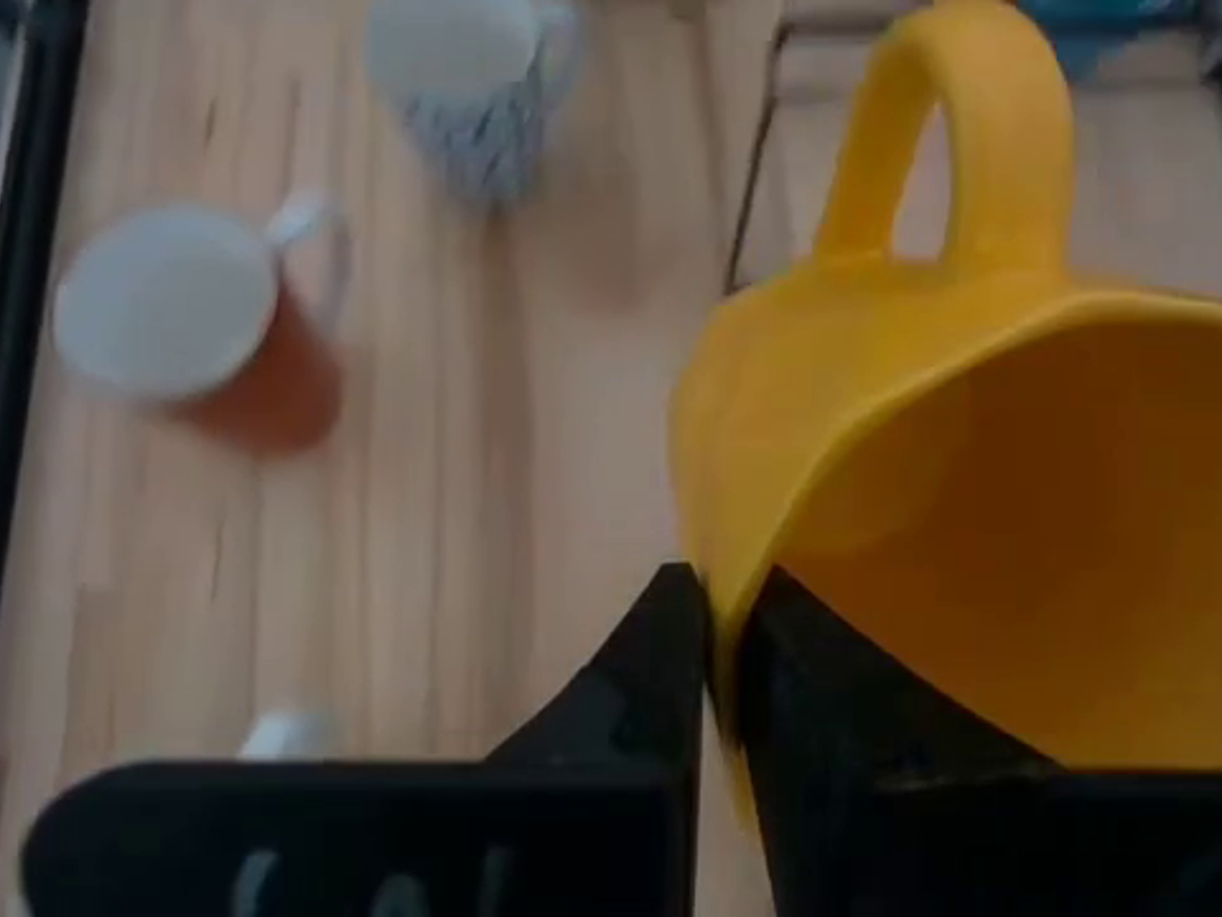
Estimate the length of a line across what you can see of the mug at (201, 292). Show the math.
Physical span ≈ 9.3 cm
Endpoints: (192, 424), (208, 211)
Apparent span = √((208 - 192)² + (424 - 211)²) = 214 px
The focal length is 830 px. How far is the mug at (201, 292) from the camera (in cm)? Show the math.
Depth = focal length × physical span / apparent span = 830 × 9.3 / 214 = 36.1 cm
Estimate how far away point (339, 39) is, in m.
0.52
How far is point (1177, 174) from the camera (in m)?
0.47
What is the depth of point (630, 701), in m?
0.07
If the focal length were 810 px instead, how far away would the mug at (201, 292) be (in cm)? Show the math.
Depth = focal length × physical span / apparent span = 810 × 9.3 / 214 = 35.2 cm
